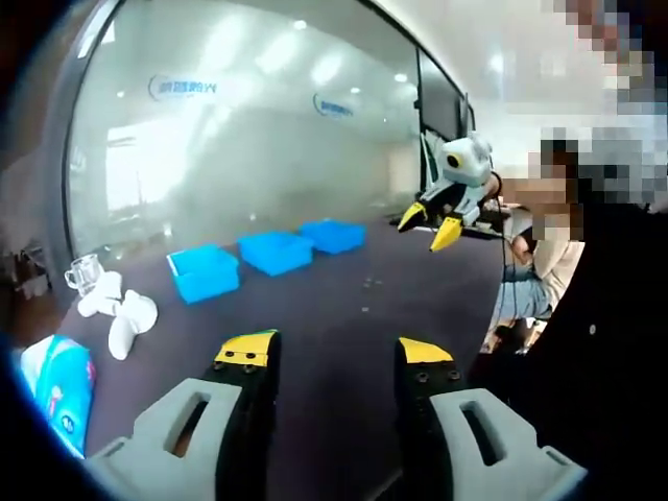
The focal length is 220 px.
Depth check: is pixel (233, 364) in front of pixel (495, 180) from the camera's point of view? Format: JSON
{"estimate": true}
Now find how far pixel (432, 332) is from pixel (264, 310). Answer in inches. Format: JSON
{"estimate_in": 9.1}
How far is pixel (168, 141) from where the picture was taken, in inches? Format: JSON
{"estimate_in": 17.5}
Which is closer to where the photo was taken from, pixel (219, 282) or pixel (432, 332)? Format: JSON
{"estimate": "pixel (432, 332)"}
Depth of pixel (264, 310) from the viewer, in inches? Format: JSON
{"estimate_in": 11.7}
